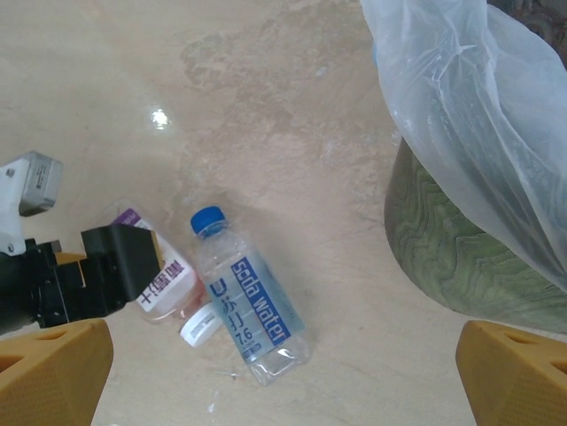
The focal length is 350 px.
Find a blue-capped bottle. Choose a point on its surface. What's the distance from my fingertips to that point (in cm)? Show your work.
Where the fingertips would meet: at (284, 336), depth ≈ 9.4 cm
Blue-capped bottle: at (260, 319), depth ≈ 28.0 cm
Ahead = object depth − fingertip depth = 28.0 − 9.4 = 18.6 cm
Right of the fingertips ≈ -1.7 cm
Down from the fingertips ≈ 5.3 cm
Distance = √(ahead² + right² + down²) = √(18.6² + (-1.7)² + 5.3²) = 19.4 cm
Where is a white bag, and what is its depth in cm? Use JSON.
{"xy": [473, 84], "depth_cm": 8.5}
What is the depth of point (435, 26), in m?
0.09
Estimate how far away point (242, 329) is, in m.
0.28
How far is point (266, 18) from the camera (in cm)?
43.6
